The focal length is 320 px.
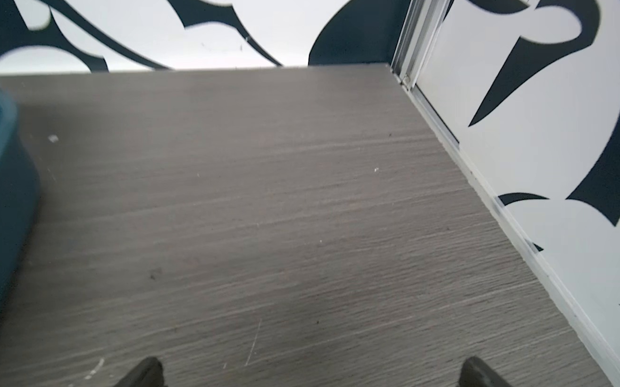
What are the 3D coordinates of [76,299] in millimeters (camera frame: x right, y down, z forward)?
(-156, 66, 216)

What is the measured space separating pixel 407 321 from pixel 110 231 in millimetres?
235

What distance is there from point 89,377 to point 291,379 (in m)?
0.118

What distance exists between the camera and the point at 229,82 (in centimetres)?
39.8

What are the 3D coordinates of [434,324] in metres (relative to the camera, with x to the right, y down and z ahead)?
(0.091, 0.090, 0.231)

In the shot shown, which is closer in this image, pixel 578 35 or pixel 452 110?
pixel 578 35

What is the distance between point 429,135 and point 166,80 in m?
0.321

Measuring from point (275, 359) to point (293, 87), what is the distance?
0.991 ft

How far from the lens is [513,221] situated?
1.202 feet

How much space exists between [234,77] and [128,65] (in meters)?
0.135

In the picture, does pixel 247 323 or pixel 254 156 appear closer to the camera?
pixel 247 323

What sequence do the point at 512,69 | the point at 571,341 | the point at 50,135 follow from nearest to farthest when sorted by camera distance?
the point at 571,341, the point at 50,135, the point at 512,69

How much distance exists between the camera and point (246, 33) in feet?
1.385

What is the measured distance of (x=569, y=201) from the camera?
0.988 feet

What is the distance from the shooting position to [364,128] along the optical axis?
37.1cm

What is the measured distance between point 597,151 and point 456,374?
0.224m

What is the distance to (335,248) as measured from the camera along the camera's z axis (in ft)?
0.864

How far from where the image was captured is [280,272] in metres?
0.245

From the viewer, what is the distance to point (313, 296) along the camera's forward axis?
0.235 metres

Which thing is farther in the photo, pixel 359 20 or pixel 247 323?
pixel 359 20

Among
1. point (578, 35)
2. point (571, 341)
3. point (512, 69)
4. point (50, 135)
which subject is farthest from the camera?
point (512, 69)

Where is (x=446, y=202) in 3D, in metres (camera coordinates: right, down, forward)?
(0.135, 0.009, 0.310)

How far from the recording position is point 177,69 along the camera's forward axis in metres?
0.428
